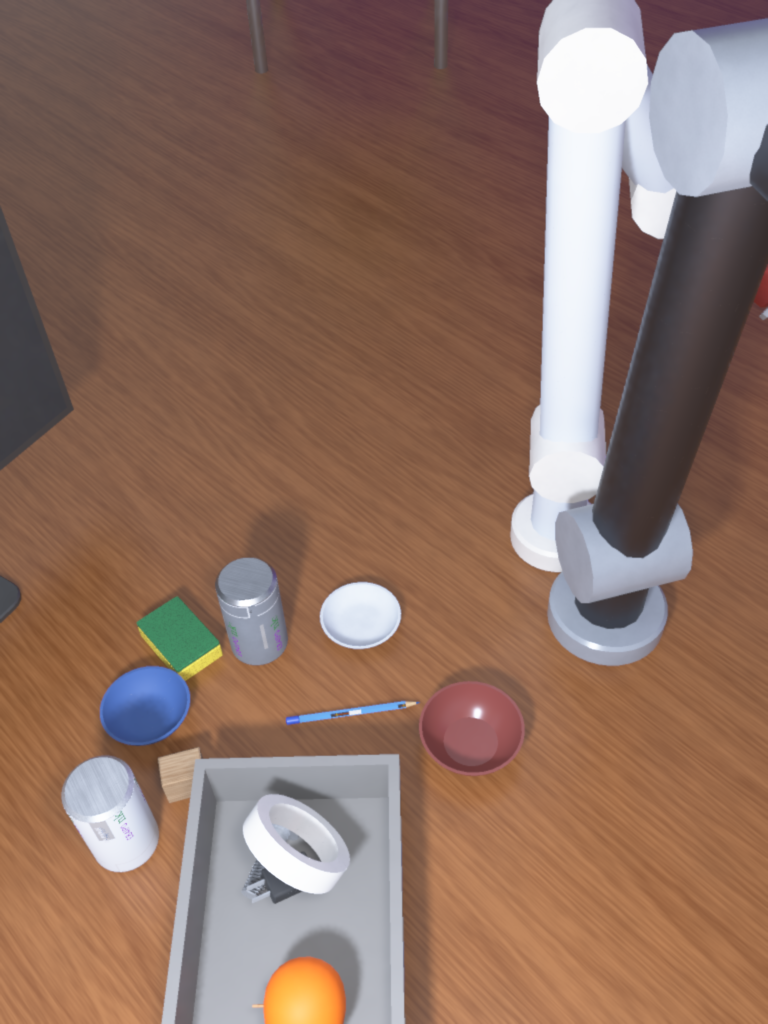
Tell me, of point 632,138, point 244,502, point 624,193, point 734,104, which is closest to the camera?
point 734,104

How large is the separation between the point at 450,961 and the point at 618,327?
3.154ft

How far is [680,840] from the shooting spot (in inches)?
38.89

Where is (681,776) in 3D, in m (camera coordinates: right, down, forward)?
(0.307, 0.273, 1.032)

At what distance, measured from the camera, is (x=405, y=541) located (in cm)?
125.3

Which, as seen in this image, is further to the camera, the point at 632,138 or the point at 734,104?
the point at 632,138

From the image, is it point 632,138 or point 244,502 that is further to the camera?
point 244,502

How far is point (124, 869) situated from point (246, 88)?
64.72 inches

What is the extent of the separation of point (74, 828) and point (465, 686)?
0.43m

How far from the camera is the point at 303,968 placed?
33.49 inches

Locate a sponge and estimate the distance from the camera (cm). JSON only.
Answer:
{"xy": [179, 638], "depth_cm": 113.3}

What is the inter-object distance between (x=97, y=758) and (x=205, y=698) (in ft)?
0.64

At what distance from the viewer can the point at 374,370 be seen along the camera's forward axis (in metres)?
1.47

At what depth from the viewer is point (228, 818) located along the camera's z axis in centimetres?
101.6

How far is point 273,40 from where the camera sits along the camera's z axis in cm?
221.8

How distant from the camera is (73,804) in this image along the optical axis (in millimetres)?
904

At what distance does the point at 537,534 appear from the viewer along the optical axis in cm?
120.8

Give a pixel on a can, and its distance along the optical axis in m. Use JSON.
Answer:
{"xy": [252, 610], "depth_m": 1.056}

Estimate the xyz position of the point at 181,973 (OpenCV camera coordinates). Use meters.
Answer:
(-0.173, 0.394, 0.854)
